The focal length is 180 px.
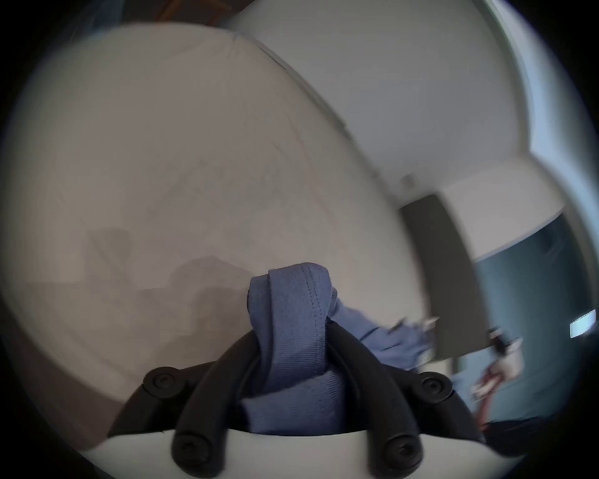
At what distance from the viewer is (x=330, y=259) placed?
0.985 ft

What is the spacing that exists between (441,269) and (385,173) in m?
0.95

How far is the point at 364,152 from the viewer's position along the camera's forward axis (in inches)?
50.77

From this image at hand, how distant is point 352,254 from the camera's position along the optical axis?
0.37m

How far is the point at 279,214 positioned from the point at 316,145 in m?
0.35

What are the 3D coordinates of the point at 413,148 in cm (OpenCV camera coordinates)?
(95.4, -77.1, 116.2)

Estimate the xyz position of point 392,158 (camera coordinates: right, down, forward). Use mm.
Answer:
(789, -694, 1283)

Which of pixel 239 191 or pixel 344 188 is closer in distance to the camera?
pixel 239 191

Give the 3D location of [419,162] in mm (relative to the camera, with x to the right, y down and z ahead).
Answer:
(1062, -687, 1252)

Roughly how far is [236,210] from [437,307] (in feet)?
4.68

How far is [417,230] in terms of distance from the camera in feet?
4.63

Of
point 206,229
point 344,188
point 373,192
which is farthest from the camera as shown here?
point 373,192

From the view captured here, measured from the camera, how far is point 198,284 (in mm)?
136

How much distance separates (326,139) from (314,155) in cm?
24.8

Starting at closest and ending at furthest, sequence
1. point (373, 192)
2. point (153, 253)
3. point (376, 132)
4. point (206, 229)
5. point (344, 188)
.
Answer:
point (153, 253) < point (206, 229) < point (344, 188) < point (373, 192) < point (376, 132)

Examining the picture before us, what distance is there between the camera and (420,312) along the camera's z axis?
82.5 centimetres

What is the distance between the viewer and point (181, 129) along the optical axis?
16.0cm

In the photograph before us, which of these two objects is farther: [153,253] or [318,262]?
[318,262]

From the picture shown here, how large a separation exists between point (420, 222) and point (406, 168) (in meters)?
0.52

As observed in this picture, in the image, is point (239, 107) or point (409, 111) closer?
point (239, 107)

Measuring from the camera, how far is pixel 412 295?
76.3cm

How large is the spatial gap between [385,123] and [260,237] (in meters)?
1.41

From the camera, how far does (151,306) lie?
9.9cm
